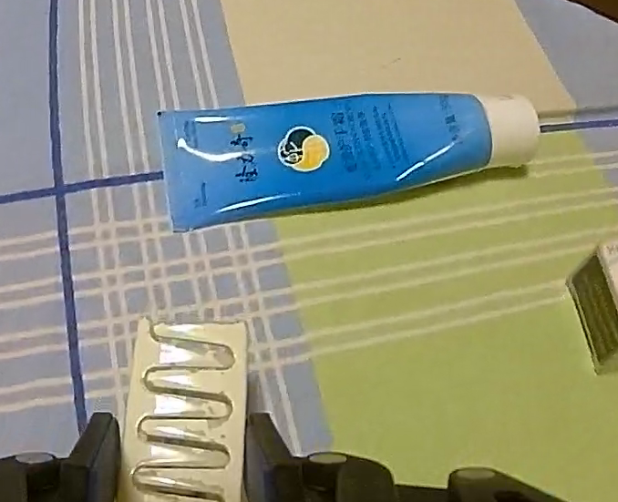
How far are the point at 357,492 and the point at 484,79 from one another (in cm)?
23.3

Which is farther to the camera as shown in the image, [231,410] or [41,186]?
[41,186]

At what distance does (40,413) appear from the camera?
19.1 centimetres

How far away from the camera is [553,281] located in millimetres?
243

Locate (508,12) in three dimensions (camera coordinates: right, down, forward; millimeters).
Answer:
(101, -115, 310)

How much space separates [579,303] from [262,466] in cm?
16.3

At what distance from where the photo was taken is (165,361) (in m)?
0.137

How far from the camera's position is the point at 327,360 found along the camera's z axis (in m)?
0.215

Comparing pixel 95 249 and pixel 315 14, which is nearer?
pixel 95 249

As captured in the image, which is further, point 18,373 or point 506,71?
point 506,71

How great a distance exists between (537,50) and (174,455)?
25.8 centimetres

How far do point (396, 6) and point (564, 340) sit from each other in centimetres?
16.5

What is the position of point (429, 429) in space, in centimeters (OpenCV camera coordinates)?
(3.9, 5.6, 20.9)

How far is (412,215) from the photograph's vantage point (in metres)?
0.246

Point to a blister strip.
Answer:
(183, 488)

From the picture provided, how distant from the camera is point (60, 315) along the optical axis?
0.679ft

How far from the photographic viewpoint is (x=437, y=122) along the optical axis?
0.246m

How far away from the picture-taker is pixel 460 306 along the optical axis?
0.231 meters
